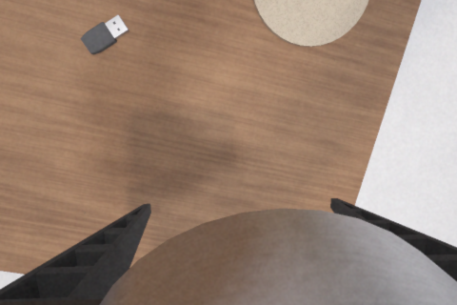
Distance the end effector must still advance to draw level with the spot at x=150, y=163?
about 104 millimeters
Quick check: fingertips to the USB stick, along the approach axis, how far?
about 99 millimeters
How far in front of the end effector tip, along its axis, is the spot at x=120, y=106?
about 105 millimeters
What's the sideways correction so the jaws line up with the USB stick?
left 92 millimeters
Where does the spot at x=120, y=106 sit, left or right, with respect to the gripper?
left
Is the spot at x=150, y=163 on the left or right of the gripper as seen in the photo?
left
